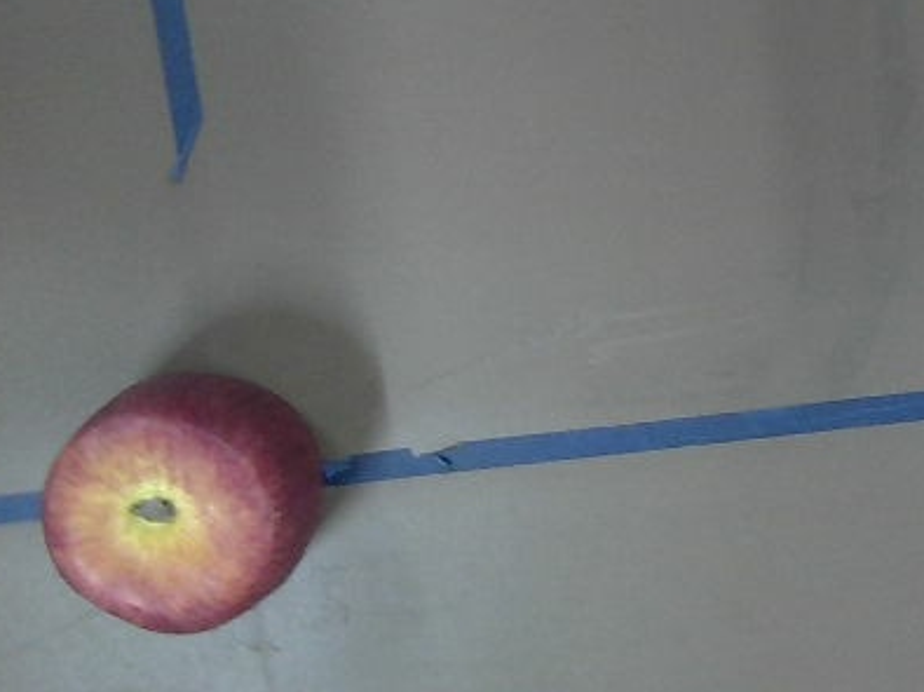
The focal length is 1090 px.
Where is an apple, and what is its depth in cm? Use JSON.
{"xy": [186, 493], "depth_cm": 30.0}
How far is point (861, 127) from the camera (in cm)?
34.0
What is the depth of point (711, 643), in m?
0.375
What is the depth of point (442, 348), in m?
0.354
